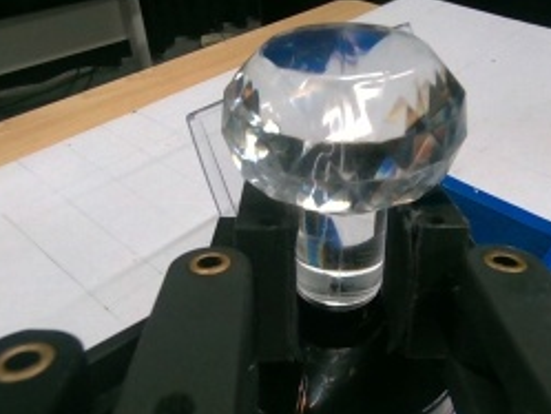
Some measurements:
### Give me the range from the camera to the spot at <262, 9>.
It's 1.443 metres away.

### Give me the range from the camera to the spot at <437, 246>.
It's 0.085 metres away.

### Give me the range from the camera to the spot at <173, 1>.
It's 2.145 metres away.

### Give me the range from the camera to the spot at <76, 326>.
It's 0.215 metres away.

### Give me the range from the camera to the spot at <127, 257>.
It's 0.249 metres away.

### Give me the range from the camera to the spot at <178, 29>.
It's 2.232 metres away.

